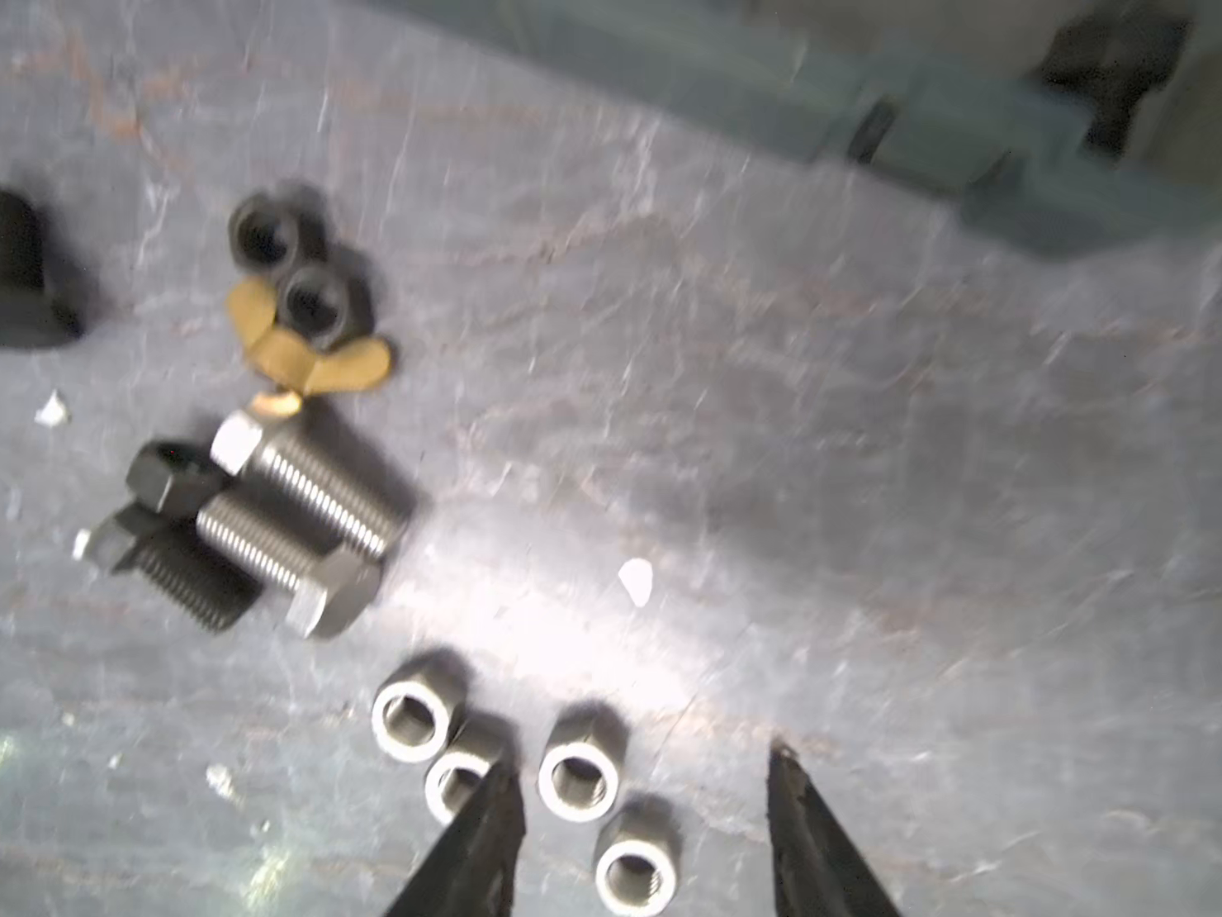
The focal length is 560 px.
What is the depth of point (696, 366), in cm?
15.9
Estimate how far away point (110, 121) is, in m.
0.165
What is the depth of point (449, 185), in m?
0.158
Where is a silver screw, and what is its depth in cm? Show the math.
Location: (334, 580)
Edges: (198, 531), (362, 610)
Apparent size = √((362 − 198)² + (610 − 531)²) = 182 px
Real size ≈ 5.2 cm
Depth = focal length × real size / apparent size = 560 × 5.2 / 182 = 16.0 cm
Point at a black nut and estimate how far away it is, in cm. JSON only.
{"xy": [175, 480], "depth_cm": 15.7}
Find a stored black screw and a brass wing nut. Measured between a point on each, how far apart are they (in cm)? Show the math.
Stored black screw: pixel (4, 311), depth ≈ 15.4 cm
Brass wing nut: pixel (351, 369), depth ≈ 16.0 cm
Offset across the image ≈ 9.4 cm
Depth offset = 16.0 − 15.4 = 0.6 cm
Total distance = √(offset across the image² + depth offset²) = √(9.4² + 0.6²) = 9.4 cm
